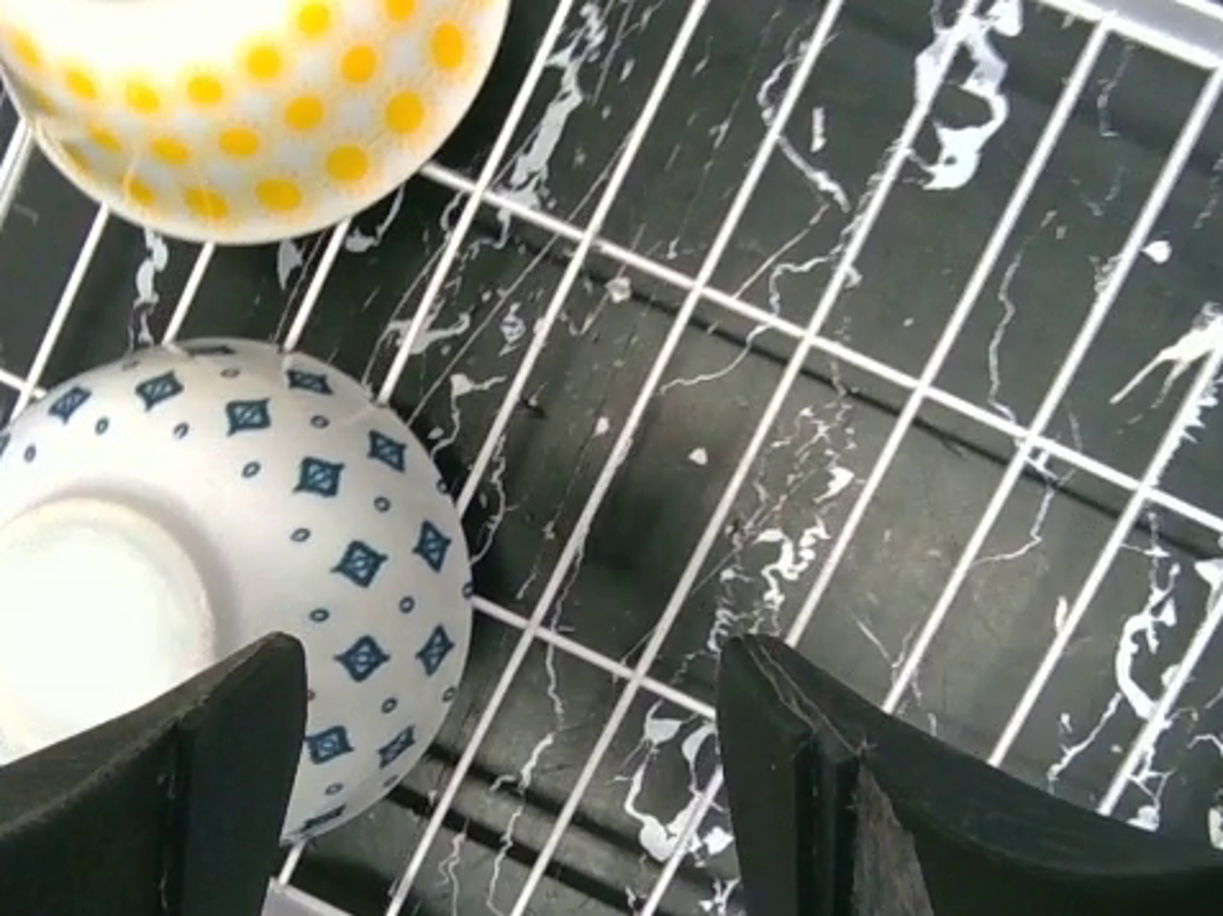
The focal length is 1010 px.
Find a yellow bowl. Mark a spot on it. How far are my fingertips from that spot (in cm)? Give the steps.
Where the fingertips would meet: at (511, 651), depth ≈ 14.9 cm
Yellow bowl: at (237, 78), depth ≈ 18.7 cm
Forward = object depth − fingertip depth = 18.7 − 14.9 = 3.8 cm
Right of the fingertips ≈ -5.3 cm
Down from the fingertips ≈ -10.2 cm
Straight-line distance = √(forward² + right² + down²) = √(3.8² + (-5.3)² + (-10.2)²) = 12.1 cm
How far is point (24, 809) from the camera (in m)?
0.079
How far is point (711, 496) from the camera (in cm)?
26.7
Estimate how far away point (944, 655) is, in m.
0.264
